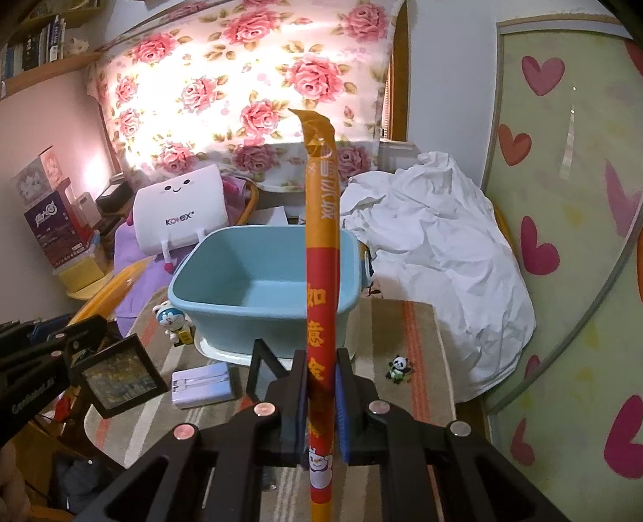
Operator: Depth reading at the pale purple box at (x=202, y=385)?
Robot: It's about 406 millimetres away.
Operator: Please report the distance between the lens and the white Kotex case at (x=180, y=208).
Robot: 842 millimetres or so.
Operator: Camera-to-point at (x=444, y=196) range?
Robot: The camera is 820 millimetres from the point at (x=444, y=196).
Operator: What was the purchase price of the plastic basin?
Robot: The photo cannot tell.
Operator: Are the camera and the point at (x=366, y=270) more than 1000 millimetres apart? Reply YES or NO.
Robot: NO.
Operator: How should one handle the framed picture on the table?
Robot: Hold it gently by its frame edges.
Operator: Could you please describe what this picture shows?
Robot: A black gripper is positioned at a long red and orange tube in a cluttered room, with a light blue basin on a striped cloth, a crumpled white cloth, a rose-patterned curtain and a panel decorated with hearts behind it.
